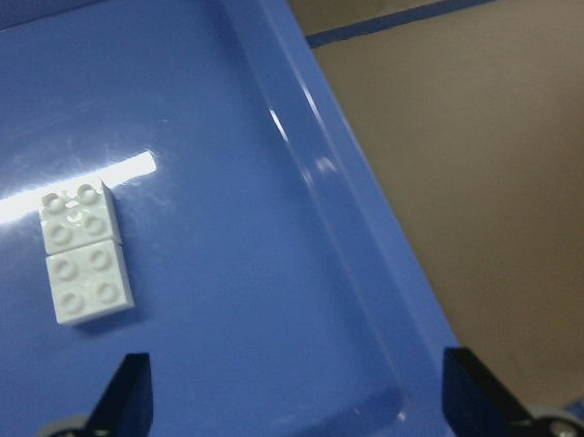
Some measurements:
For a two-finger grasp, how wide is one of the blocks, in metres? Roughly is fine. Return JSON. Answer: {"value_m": 0.03}
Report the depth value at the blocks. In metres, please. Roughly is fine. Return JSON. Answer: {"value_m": 0.23}
